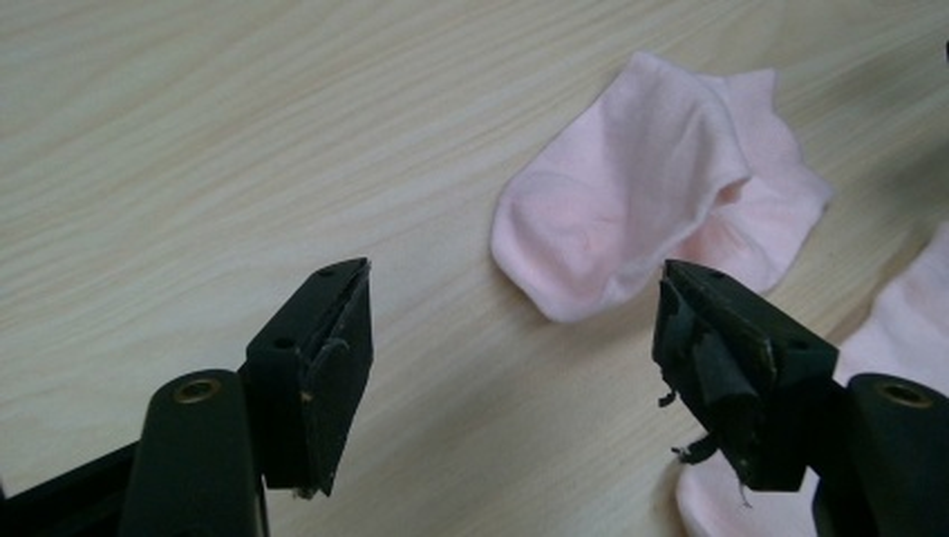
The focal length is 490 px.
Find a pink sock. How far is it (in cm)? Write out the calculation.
Location: (674, 177)
Endpoints: (583, 117), (755, 290)
Size in the image = √((755 - 583)² + (290 - 117)²) = 244 px
Real size ≈ 8.9 cm
Distance from the camera = focal length × real size / size in the image = 490 × 8.9 / 244 = 17.9 cm
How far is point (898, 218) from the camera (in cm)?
18.6
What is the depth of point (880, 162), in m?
0.196
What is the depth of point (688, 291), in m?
0.091
